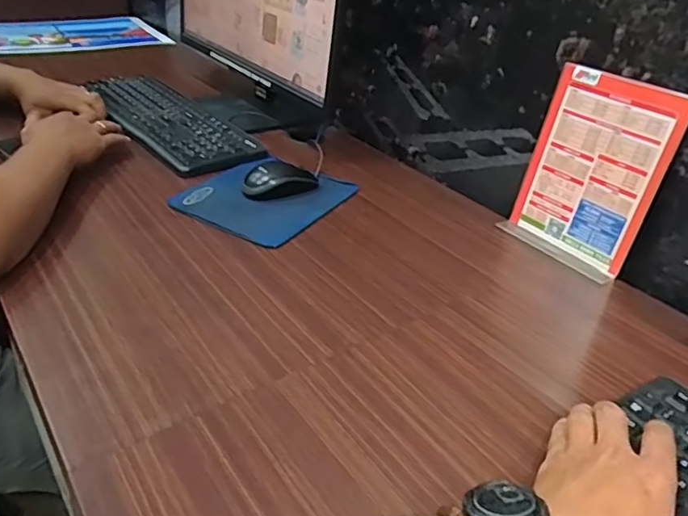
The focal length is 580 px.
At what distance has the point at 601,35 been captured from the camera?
66.3 cm

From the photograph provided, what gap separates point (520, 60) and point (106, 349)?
23.50 inches

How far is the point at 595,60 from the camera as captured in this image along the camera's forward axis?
0.68 meters

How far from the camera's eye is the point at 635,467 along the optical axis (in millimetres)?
382

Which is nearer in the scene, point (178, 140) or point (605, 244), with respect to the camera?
point (605, 244)

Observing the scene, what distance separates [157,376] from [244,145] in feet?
1.59

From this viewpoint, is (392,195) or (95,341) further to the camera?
(392,195)

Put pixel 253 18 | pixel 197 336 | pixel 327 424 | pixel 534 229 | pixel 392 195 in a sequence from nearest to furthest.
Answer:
pixel 327 424
pixel 197 336
pixel 534 229
pixel 392 195
pixel 253 18

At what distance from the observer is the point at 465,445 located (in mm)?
477

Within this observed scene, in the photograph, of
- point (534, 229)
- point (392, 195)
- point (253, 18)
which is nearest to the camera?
point (534, 229)

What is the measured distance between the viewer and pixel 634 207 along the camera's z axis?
0.67 metres

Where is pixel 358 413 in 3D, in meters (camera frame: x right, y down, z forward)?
(0.011, 0.125, 0.481)

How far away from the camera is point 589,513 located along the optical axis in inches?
13.83

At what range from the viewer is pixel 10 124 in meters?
0.98

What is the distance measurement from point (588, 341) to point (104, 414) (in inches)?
18.21

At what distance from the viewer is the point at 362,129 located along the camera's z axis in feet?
3.34

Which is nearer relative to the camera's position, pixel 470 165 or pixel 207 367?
pixel 207 367

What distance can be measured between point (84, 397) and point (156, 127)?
562 millimetres

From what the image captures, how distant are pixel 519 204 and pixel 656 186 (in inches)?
6.54

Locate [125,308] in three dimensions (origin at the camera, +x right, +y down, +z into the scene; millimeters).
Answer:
(-214, 50, 559)

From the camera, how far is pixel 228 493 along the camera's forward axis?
41.1 centimetres

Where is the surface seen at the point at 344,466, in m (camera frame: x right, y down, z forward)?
(-0.001, 0.152, 0.436)

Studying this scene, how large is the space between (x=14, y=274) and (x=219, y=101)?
56.6 cm
